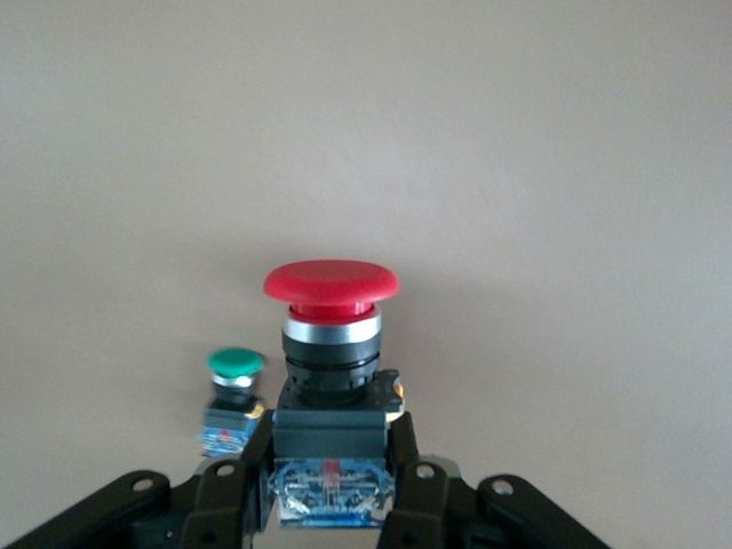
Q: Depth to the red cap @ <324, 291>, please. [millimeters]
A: 124 mm
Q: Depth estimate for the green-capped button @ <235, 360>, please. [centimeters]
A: 32.9 cm
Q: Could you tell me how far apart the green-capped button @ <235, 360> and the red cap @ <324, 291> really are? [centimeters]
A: 23.1 cm
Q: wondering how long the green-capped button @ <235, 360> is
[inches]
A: 1.5 in
